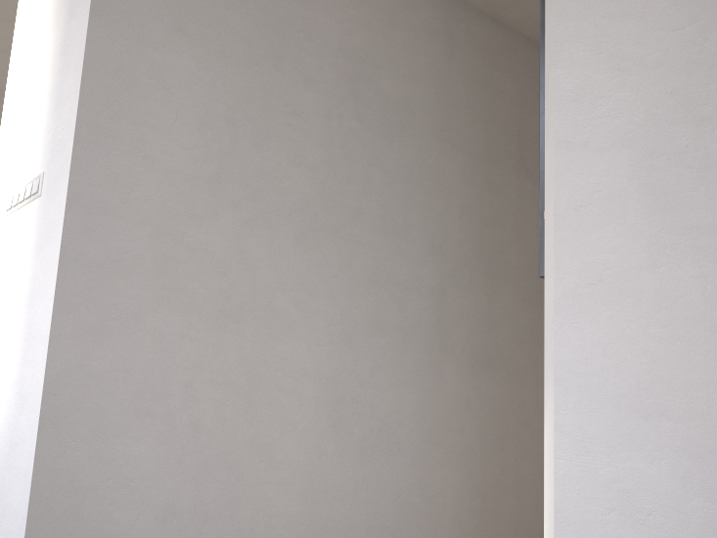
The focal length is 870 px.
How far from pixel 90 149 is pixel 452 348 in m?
1.63

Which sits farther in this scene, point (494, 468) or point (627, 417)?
point (494, 468)

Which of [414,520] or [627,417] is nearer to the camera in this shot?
[627,417]

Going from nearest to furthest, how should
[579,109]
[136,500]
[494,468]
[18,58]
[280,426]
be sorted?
[579,109] → [136,500] → [280,426] → [18,58] → [494,468]

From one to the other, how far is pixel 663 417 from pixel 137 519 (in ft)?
4.95

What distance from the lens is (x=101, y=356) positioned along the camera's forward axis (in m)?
2.49

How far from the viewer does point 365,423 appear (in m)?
3.11

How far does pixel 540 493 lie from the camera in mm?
3688

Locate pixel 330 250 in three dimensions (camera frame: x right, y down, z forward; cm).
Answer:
(-10, -6, 313)

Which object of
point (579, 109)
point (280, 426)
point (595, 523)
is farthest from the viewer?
point (280, 426)

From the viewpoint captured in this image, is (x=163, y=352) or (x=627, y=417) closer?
(x=627, y=417)

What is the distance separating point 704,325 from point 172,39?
1.87m

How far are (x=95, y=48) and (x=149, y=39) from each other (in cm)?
20

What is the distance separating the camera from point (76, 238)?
2502 millimetres

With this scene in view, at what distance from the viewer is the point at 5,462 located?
2.48 m

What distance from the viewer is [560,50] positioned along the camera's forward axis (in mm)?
2000

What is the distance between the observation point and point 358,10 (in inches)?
135

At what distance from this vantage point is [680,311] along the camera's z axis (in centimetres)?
183

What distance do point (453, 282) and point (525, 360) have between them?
528 millimetres

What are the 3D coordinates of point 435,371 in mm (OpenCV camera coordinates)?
(301, 399, 3389)

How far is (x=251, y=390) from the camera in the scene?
111 inches

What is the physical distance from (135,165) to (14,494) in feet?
3.39

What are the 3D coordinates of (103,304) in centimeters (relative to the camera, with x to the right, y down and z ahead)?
(-75, 10, 252)
